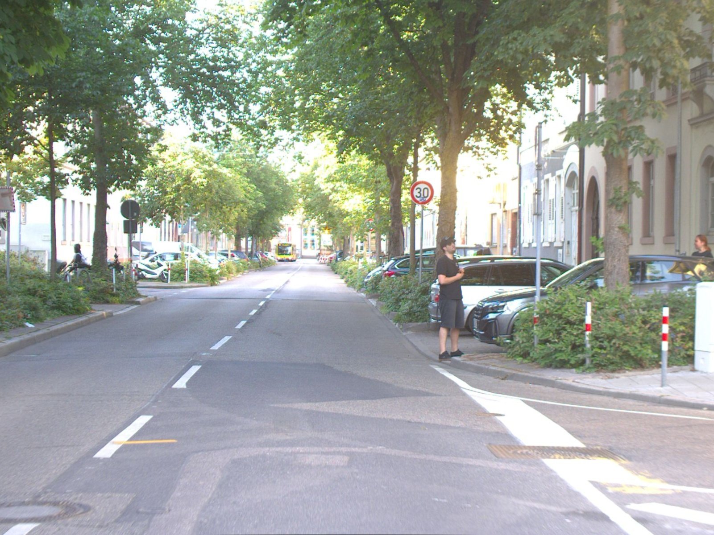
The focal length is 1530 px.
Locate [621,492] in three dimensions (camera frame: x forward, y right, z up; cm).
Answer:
(1019, 176, -149)

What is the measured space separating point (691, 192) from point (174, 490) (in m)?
26.0

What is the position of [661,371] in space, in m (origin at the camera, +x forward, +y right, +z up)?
(19.25, 3.81, -1.30)

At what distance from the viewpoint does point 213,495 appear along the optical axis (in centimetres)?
958

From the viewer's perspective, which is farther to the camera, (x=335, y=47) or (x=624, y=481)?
(x=335, y=47)

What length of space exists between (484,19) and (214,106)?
1728 cm

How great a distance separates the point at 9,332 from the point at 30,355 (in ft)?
6.94

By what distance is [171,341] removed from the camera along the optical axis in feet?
87.6

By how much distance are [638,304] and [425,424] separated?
22.5 ft

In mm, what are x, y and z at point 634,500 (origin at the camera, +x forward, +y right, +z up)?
(9801, 1771, -1483)

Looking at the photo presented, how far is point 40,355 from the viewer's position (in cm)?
2374

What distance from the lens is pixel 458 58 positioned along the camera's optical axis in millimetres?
30312

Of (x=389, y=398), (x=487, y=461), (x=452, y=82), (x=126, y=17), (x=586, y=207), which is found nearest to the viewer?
(x=487, y=461)

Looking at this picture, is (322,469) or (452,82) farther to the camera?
(452,82)

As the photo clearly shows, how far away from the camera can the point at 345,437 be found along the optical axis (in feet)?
42.5

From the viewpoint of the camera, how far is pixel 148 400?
16.1 metres

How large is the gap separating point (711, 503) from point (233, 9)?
118 ft

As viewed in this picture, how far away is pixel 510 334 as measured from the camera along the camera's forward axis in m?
22.9

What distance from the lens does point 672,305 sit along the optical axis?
69.4ft

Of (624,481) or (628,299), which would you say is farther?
(628,299)

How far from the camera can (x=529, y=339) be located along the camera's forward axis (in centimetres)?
2111

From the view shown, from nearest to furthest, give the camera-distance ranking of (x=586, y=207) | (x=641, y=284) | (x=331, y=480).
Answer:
1. (x=331, y=480)
2. (x=641, y=284)
3. (x=586, y=207)

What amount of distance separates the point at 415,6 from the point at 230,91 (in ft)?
39.6
